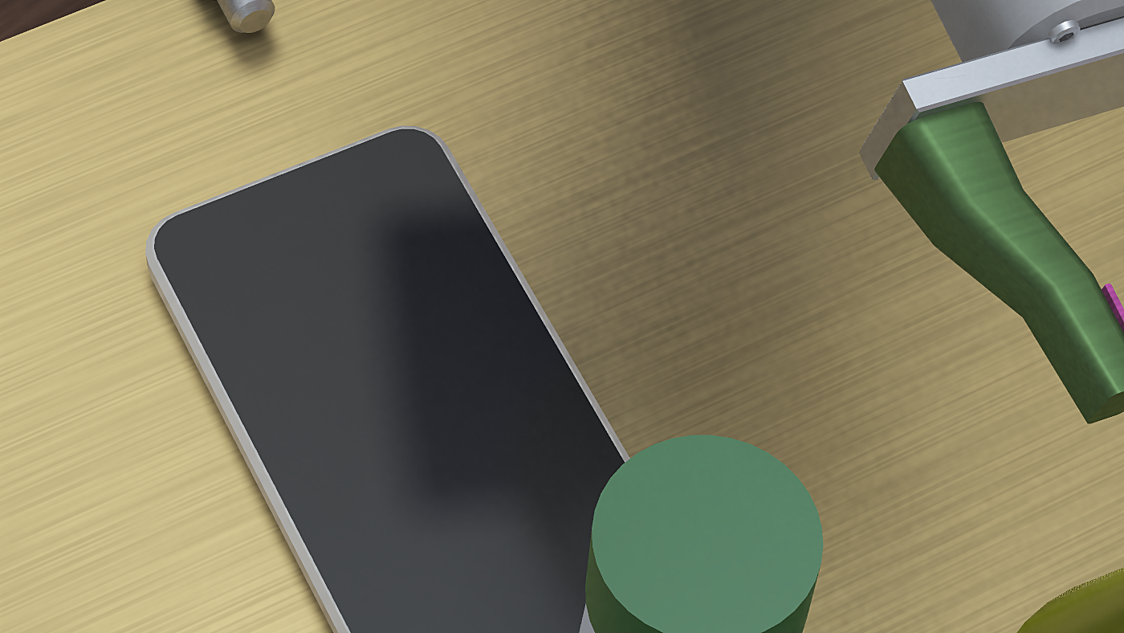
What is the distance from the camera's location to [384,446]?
25.72 inches

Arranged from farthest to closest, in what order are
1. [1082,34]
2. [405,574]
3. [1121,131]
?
[1121,131], [405,574], [1082,34]

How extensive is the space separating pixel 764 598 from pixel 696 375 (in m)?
0.285

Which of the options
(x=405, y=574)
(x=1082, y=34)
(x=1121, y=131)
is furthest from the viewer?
(x=1121, y=131)

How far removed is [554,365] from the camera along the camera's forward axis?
0.665 meters

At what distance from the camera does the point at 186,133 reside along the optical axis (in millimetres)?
702

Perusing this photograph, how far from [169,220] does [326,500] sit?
7.9 cm

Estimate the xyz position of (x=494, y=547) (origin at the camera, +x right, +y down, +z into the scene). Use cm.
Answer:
(-1.4, 4.8, 64.2)

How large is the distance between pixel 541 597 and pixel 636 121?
0.128m

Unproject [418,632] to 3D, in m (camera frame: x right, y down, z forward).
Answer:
(-0.030, 0.065, 0.631)

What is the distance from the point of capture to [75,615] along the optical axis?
63.9cm

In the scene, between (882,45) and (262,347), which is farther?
(882,45)

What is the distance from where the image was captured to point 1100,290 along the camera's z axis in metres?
0.463

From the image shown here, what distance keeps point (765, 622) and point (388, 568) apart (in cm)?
25.7

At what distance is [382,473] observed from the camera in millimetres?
650

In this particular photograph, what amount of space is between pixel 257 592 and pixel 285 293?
0.227ft

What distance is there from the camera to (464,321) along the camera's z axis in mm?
670

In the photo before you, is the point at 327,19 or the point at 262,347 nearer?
the point at 262,347

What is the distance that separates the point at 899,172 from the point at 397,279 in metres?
0.222

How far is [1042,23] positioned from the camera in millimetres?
473

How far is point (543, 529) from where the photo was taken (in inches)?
25.38

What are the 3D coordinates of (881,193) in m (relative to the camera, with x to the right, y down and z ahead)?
(0.073, -0.028, 0.702)

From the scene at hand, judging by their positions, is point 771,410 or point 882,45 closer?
point 771,410
